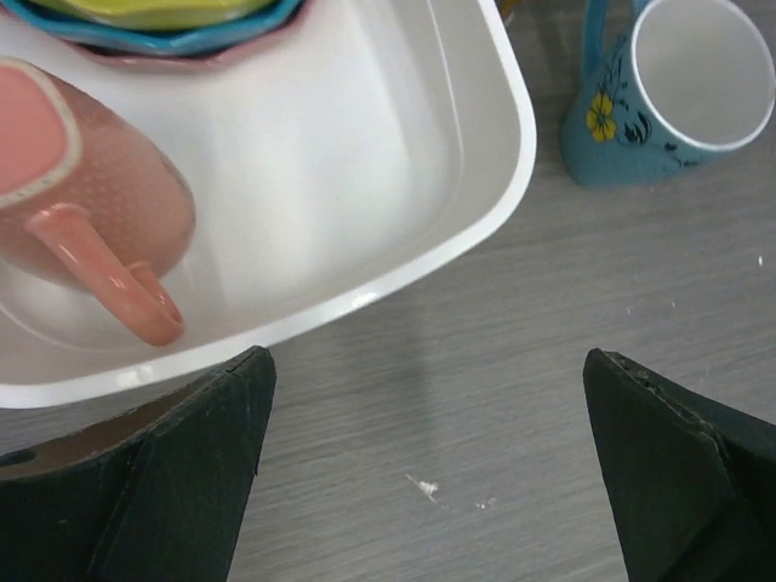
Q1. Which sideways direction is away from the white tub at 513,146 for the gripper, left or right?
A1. Left

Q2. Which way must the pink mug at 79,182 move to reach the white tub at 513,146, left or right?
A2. Right

